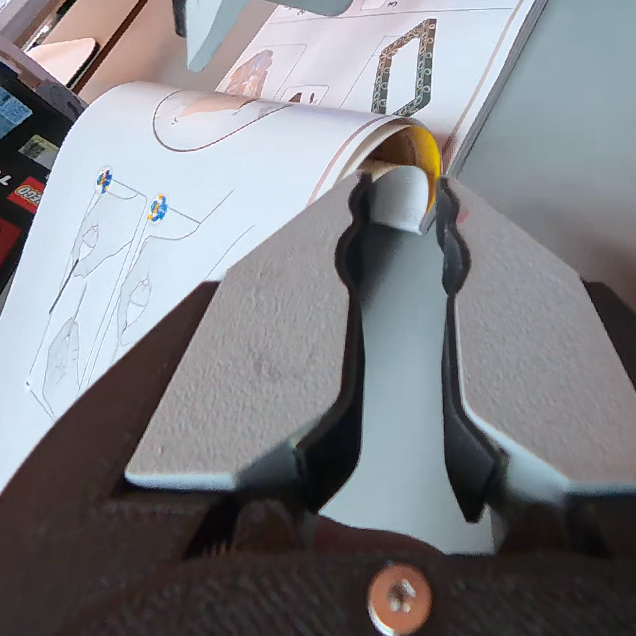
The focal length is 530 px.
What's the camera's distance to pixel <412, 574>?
Around 56 mm.
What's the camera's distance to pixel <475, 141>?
Around 206 mm.
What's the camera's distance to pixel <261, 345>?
Around 86 mm.
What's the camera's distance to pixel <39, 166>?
Around 364 mm.
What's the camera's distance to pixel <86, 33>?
Around 540 mm.
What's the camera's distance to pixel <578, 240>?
Around 165 mm.
